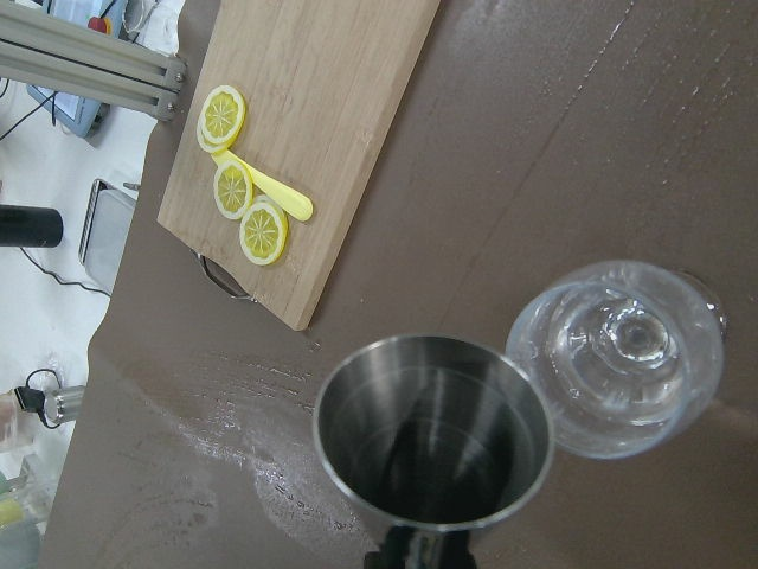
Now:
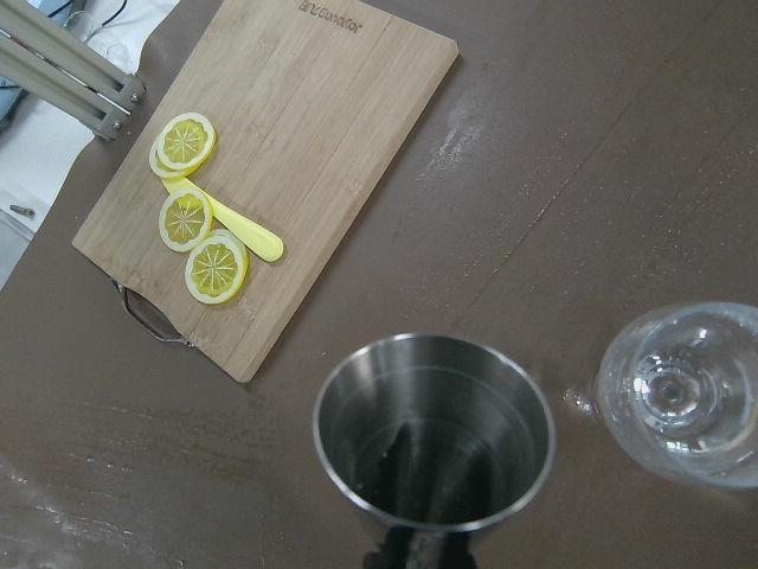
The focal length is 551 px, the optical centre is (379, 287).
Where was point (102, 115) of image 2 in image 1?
[155, 101]
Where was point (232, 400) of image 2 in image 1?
[296, 344]
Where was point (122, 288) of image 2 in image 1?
[200, 256]
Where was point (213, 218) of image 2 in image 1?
[254, 186]
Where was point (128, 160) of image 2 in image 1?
[183, 139]
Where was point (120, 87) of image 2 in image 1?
[164, 71]
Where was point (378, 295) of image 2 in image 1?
[402, 241]
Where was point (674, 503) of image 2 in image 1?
[694, 429]
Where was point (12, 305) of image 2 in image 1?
[130, 275]
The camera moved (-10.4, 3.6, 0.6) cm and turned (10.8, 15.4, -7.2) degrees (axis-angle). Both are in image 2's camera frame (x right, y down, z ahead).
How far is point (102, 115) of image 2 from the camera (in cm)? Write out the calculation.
In image 1: (155, 101)
Lens distortion: small
Corrected for the turn = (155, 101) rotated by (-10.8, -15.4, 7.2) degrees = (-2, 153)
Shift in x = -2 - 102 = -104 px
Pixels from centre = -2 - 379 = -381 px
Depth = (focal length * move right - pixels from centre * move ahead) / shift = (551 * (-10.4) - (-381) * 0.6) / (-104) = (-5730.4 - (-228.6)) / (-104) = -5501.8 / (-104) = 52.9 cm
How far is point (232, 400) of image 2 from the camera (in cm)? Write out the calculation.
In image 1: (296, 344)
Lens distortion: small
Corrected for the turn = (296, 344) rotated by (-10.8, -15.4, 7.2) degrees = (113, 440)
Shift in x = 113 - 232 = -119 px
Pixels from centre = 113 - 379 = -266 px
Depth = (focal length * move right - pixels from centre * move ahead) / shift = (551 * (-10.4) - (-266) * 0.6) / (-119) = (-5730.4 - (-159.6)) / (-119) = -5570.8 / (-119) = 46.8 cm
